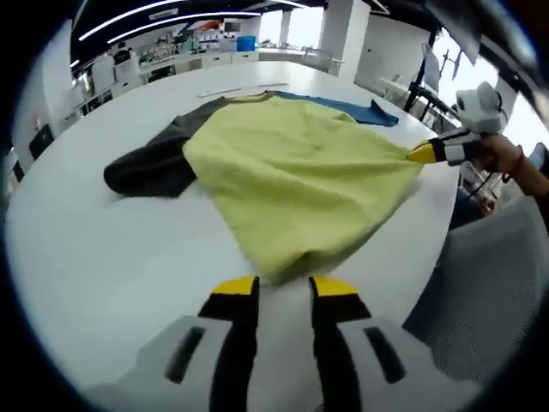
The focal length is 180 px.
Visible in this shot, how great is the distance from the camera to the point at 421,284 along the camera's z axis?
13.3cm

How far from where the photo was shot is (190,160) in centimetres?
18.6

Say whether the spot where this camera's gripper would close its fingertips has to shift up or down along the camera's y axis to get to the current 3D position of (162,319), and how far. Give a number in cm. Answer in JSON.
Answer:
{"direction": "down", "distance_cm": 3.9}

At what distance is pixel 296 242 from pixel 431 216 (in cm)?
21.1

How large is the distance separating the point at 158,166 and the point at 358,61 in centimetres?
487.6

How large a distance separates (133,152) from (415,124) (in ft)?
2.548

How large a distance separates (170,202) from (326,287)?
16.9cm

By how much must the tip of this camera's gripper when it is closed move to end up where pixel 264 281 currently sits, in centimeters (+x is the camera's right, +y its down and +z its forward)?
(-1.1, 1.0, 0.6)

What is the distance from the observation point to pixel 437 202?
218 millimetres

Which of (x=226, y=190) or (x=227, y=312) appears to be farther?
(x=226, y=190)

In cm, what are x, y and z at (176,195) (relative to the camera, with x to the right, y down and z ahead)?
(-11.5, -0.9, 17.4)

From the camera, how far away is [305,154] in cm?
23.7

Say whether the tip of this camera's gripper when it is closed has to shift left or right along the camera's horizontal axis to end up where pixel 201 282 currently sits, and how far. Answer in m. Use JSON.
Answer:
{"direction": "left", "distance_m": 0.061}

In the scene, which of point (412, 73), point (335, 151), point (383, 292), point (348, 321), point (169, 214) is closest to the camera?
point (348, 321)

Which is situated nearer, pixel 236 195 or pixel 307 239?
pixel 307 239

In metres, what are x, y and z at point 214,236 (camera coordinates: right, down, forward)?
(-0.059, 0.029, 0.150)

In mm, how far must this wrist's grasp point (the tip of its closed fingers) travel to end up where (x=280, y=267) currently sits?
10

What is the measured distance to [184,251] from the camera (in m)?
0.137

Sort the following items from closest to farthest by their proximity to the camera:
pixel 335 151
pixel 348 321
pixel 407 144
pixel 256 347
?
pixel 348 321 → pixel 256 347 → pixel 335 151 → pixel 407 144

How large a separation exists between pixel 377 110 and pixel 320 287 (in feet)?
1.712

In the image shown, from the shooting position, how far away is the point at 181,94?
0.406 metres

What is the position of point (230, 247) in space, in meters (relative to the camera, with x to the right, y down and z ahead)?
(-0.043, 0.037, 0.145)

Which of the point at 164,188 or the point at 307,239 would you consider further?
the point at 164,188

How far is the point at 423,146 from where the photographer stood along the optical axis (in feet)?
0.675

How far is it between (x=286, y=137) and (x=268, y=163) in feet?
0.234

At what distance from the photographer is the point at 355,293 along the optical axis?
88 mm

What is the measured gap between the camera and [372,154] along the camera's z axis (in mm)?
253
